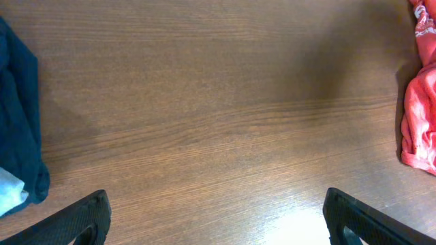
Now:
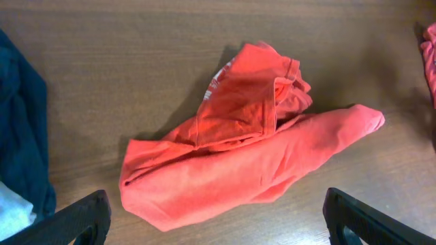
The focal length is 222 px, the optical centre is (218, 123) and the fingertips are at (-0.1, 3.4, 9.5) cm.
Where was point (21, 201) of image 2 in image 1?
[11, 179]
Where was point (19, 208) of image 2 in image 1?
[9, 186]
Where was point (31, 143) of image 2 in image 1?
[22, 122]
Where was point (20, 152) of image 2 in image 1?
[10, 130]
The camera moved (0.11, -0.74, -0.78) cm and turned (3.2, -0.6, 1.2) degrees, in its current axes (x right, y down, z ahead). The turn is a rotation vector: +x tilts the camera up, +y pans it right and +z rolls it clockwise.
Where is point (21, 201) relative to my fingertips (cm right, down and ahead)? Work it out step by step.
In image 1: (11, 179)
Lens distortion: small
Without the rotation = (11, 179) rotated by (-3.2, 0.6, -1.2) degrees = (13, 196)
Shift in x = 13 − 21 = -8 px, too small to triangulate
Estimated depth ≈ 19.0 cm
Right of the camera ≈ -17.1 cm
Down from the camera ≈ 6.8 cm
From the fingertips = (right, down, depth) − fingertips = (-17.1, 6.8, 19.0) − (-0.1, 3.4, 9.5) = (-17.0, 3.4, 9.5) cm
Would closing now pinch that exact spot? no
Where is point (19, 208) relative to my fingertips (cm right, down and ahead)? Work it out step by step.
In image 1: (9, 186)
Lens distortion: small
Without the rotation = (9, 186) rotated by (-3.2, 0.6, -1.2) degrees = (11, 203)
Shift in x = 11 − 19 = -8 px, too small to triangulate
Estimated depth ≈ 18.7 cm
Right of the camera ≈ -17.0 cm
Down from the camera ≈ 7.3 cm
From the fingertips = (right, down, depth) − fingertips = (-17.0, 7.3, 18.7) − (-0.1, 3.4, 9.5) = (-16.9, 3.9, 9.2) cm
Would closing now pinch that exact spot? no
